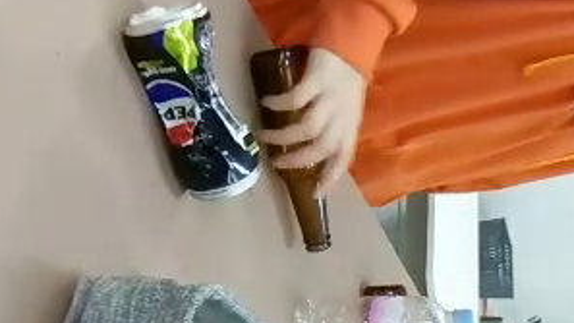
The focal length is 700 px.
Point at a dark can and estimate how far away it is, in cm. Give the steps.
Location: (213, 146)
Edge pixels: (158, 7), (228, 196)
Span in the image = sqrt((228 - 158)^2 + (196 - 7)^2) = 202 px
True span: about 13.6 cm
Depth = focal length * true span / span in the image = 700 * 13.6 / 202 = 47.1 cm
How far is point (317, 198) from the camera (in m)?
0.666
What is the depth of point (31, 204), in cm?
36.1
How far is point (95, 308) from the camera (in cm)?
36.2
